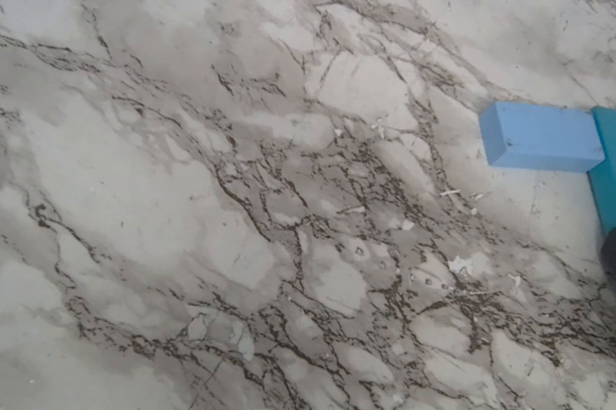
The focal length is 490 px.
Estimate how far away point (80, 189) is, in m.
0.193
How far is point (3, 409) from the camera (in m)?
0.161
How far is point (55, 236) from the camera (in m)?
0.184
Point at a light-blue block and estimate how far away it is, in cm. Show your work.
Pixel: (536, 138)
Endpoints: (482, 133), (599, 140)
Size in pixels = √((599 - 482)² + (140 - 133)²) = 117 px
Actual size ≈ 6.2 cm
Depth = focal length · actual size / size in pixels = 490 · 6.2 / 117 = 26.0 cm
